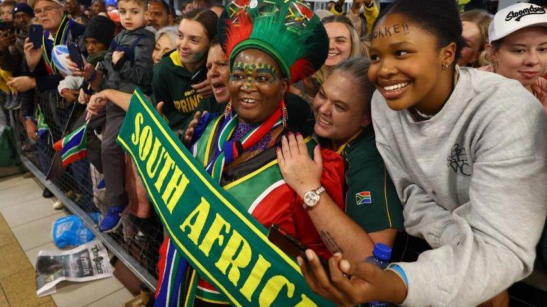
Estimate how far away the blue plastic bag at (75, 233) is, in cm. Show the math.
Opposite edges: (51, 235), (94, 235)
Real size: about 34.5 cm
Size in the image = 94 - 51 = 43 px
Focal length: about 360 px
Distance from the camera = focal length * real size / size in the image = 360 * 34.5 / 43 = 288.8 cm
